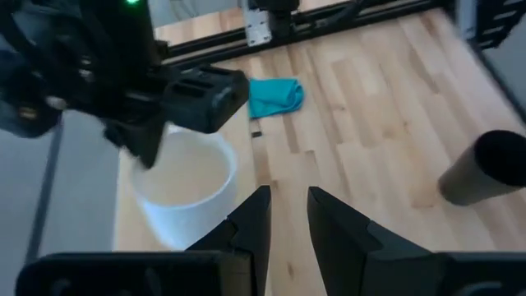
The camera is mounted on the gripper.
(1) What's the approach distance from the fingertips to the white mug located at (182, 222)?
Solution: I'd say 0.080 m.
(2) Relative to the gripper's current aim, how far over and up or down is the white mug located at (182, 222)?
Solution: 0.076 m left and 0.069 m down to line up with the white mug located at (182, 222).
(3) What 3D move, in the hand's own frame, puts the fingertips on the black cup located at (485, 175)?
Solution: Using the gripper's own axes, the move from the fingertips to the black cup located at (485, 175) is 0.259 m right, 0.083 m down and 0.198 m forward.
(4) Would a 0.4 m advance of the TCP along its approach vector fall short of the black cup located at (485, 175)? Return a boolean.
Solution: False
